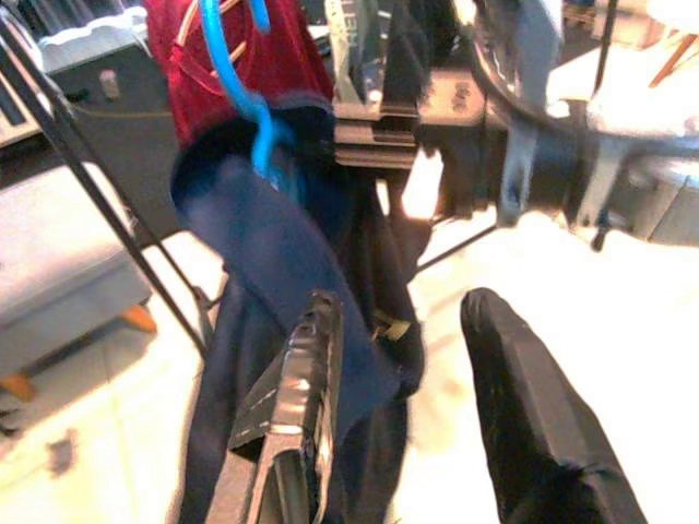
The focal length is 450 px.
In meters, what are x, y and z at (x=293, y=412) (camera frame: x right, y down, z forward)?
(-0.009, 0.023, 0.067)

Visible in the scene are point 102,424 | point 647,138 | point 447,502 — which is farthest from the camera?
point 102,424

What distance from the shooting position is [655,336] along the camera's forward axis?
37.26 inches

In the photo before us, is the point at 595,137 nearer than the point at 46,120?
Yes

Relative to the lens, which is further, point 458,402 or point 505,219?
point 458,402

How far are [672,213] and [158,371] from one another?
46.80 inches

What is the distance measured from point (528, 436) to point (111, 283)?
110.9 cm

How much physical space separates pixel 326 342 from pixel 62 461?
123.2 cm

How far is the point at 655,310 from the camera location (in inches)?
38.75

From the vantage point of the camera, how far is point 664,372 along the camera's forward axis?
0.898m

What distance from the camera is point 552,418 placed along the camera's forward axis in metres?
0.066

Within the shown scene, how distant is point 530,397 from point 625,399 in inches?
38.98

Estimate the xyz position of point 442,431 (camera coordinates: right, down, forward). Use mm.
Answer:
(179, 345, 902)

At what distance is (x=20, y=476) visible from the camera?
1016 mm

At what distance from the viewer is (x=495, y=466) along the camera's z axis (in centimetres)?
7.6

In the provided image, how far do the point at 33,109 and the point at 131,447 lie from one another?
2.510 ft

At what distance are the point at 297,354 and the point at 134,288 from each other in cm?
110.8

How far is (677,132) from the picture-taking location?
0.177 m

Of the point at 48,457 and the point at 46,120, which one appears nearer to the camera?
the point at 46,120

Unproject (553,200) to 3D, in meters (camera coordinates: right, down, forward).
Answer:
(0.087, -0.027, 0.195)

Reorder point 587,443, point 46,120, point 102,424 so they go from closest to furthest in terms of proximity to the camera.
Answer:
point 587,443
point 46,120
point 102,424

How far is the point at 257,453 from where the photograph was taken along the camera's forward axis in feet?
0.208

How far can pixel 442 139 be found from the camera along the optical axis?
7.23 inches
